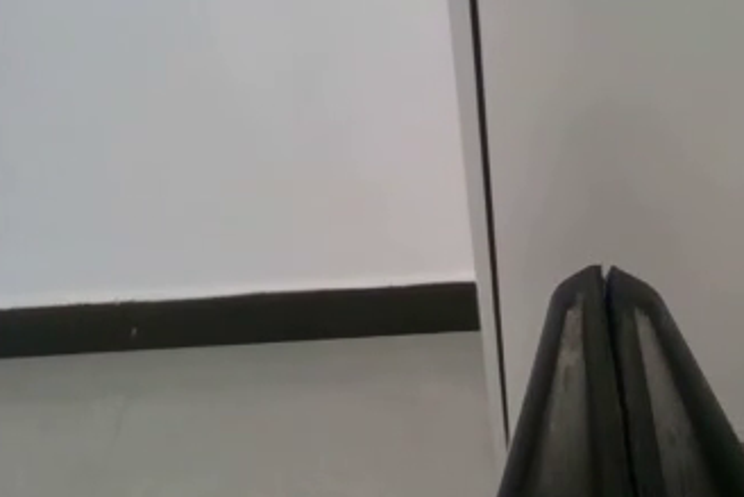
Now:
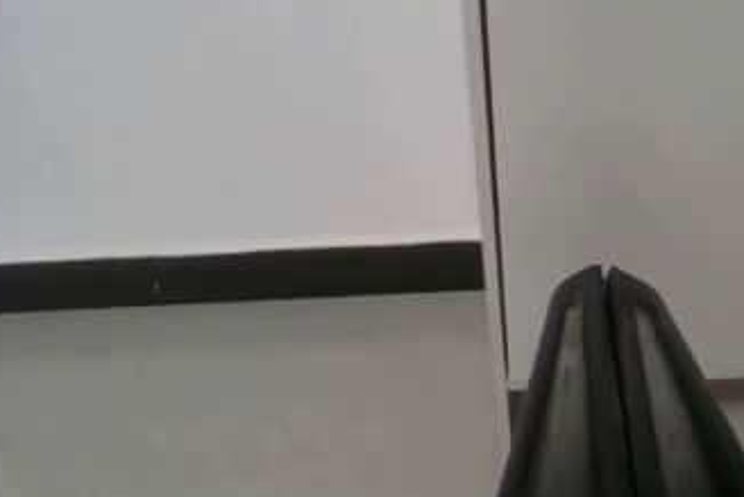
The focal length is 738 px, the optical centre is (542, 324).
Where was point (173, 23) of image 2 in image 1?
[143, 61]
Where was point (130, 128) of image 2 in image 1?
[101, 170]
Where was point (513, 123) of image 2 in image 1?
[512, 193]
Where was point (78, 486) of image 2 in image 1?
out of view
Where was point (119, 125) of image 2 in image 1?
[88, 168]
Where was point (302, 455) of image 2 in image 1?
out of view
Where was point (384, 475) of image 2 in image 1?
out of view
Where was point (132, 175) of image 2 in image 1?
[105, 219]
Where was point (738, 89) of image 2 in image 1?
out of view
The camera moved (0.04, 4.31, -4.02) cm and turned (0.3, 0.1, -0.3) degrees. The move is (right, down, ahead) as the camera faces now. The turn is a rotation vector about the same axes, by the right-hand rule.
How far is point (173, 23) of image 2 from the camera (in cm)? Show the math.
Match in image 1: (143, 61)
Lens distortion: small
With the camera's turn undone = (143, 61) rotated by (-0.3, -0.1, 0.3) degrees = (143, 63)
Disparity in y = 63 - 23 = 40 px
Pixels from centre = 63 - 324 = -261 px
Depth = (focal length * move down - pixels from centre * move ahead) / disparity = (738 * 4.31 - (-261) * (-4.02)) / 40 = (3180.78 - 1049.22) / 40 = 2131.56 / 40 = 53.3 cm
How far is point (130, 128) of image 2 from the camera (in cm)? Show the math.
Match in image 1: (101, 170)
Lens distortion: small
With the camera's turn undone = (101, 170) rotated by (-0.3, -0.1, 0.3) degrees = (101, 172)
Disparity in y = 172 - 128 = 44 px
Pixels from centre = 172 - 324 = -152 px
Depth = (focal length * move down - pixels from centre * move ahead) / disparity = (738 * 4.31 - (-152) * (-4.02)) / 44 = (3180.78 - 611.04) / 44 = 2569.74 / 44 = 58.4 cm
